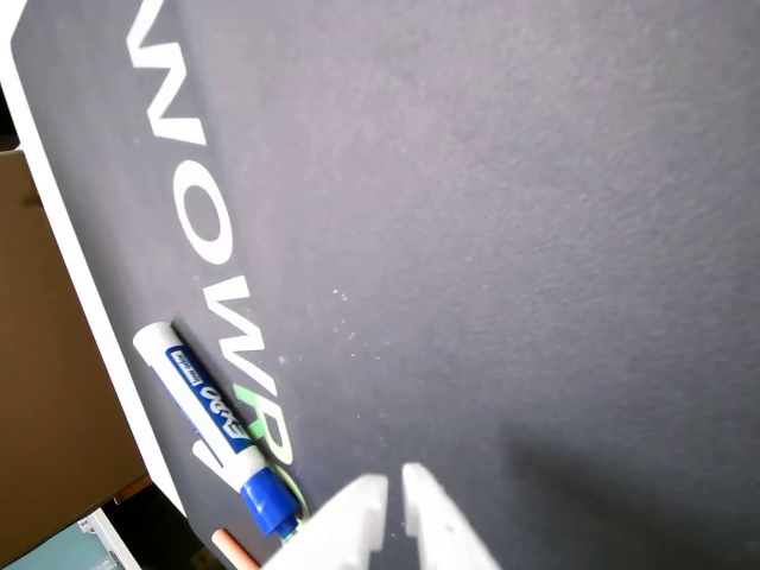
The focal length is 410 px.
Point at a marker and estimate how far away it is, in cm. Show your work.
Location: (270, 501)
Opposite edges: (204, 439), (235, 418)
Size in the image = sqrt((235 - 204)^2 + (439 - 418)^2) = 37 px
Actual size ≈ 1.7 cm
Depth = focal length * actual size / size in the image = 410 * 1.7 / 37 = 18.8 cm
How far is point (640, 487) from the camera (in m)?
0.08
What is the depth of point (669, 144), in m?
0.06
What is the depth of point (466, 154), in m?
0.08
